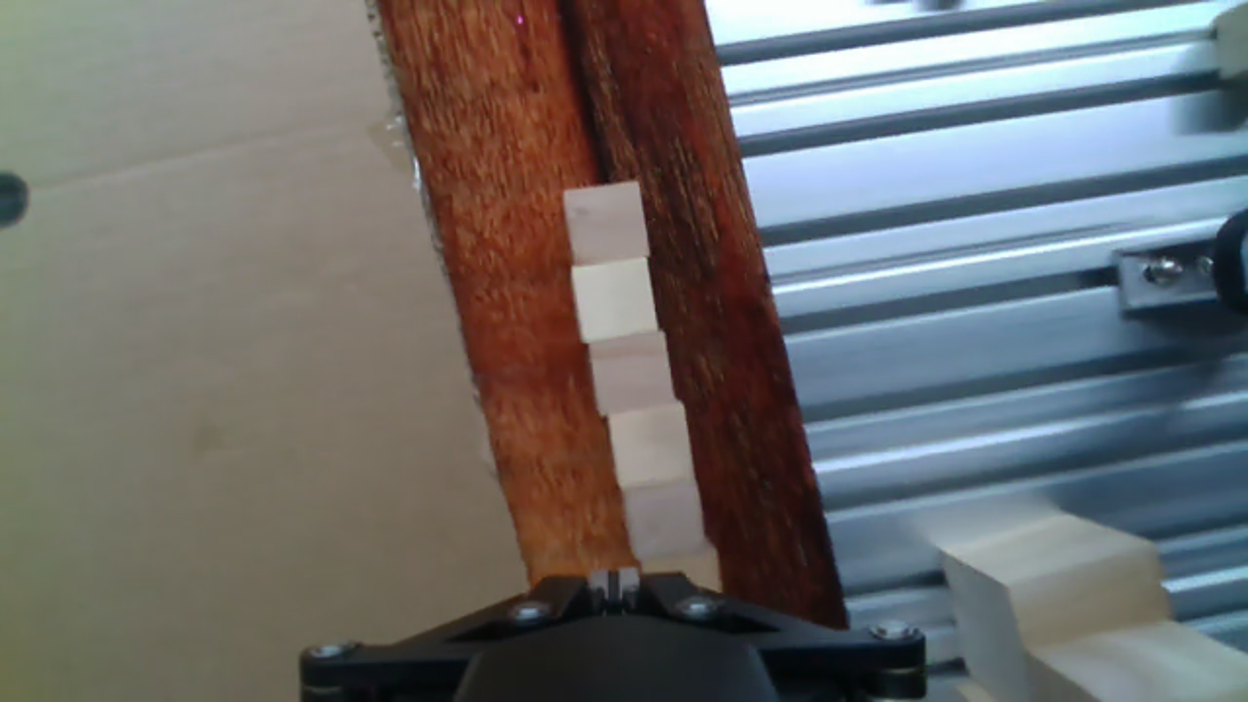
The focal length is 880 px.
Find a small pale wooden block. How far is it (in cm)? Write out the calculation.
Location: (605, 211)
Edges: (567, 229), (645, 218)
Size in the image = √((645 - 567)² + (229 - 218)²) = 79 px
True size ≈ 3.0 cm
Distance from the camera = focal length × true size / size in the image = 880 × 3.0 / 79 = 33.4 cm
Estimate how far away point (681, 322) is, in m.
0.37
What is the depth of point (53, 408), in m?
0.34
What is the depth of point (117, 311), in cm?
34.5
